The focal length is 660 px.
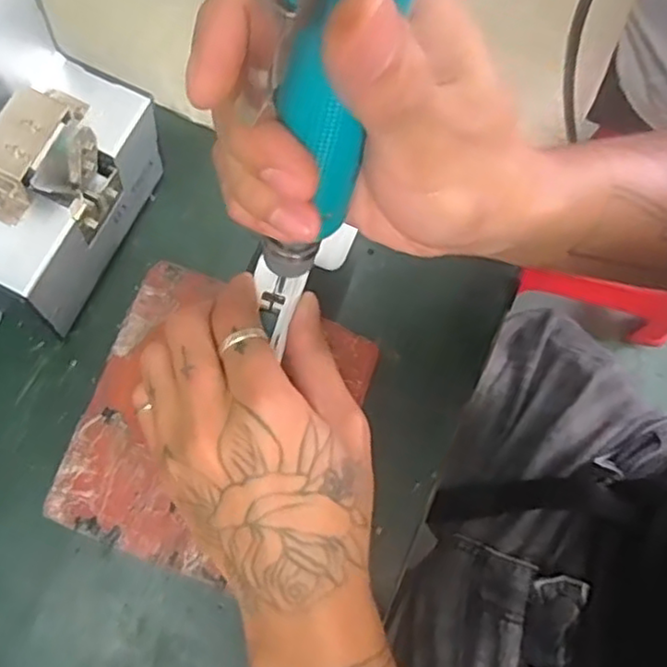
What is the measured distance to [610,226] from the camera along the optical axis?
0.940ft

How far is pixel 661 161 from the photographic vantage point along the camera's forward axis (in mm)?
308

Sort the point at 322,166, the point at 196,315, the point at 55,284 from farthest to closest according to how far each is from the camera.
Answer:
the point at 55,284
the point at 196,315
the point at 322,166

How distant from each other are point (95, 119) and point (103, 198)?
0.039 m

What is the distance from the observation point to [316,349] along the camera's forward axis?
30.1cm

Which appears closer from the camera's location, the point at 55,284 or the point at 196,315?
the point at 196,315

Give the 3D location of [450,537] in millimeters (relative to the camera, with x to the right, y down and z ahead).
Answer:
(88, 163, 540)

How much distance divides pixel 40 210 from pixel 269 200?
0.501ft

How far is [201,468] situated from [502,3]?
1.249 ft

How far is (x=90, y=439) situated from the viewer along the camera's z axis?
1.032 ft

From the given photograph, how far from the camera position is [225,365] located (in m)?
0.265

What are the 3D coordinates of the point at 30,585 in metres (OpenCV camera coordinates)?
(-0.159, 0.132, 0.323)

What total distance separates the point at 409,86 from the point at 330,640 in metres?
0.206

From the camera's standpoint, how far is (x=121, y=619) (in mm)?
328

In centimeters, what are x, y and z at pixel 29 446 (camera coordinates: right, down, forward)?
(-17.1, 6.3, 34.7)

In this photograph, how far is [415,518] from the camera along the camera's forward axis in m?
0.369

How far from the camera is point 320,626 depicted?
0.262 metres

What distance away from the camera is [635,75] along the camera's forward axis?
688 millimetres

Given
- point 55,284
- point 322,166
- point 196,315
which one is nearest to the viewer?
point 322,166

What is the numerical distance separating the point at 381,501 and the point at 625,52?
0.535m

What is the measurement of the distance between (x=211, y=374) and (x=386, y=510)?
152 mm
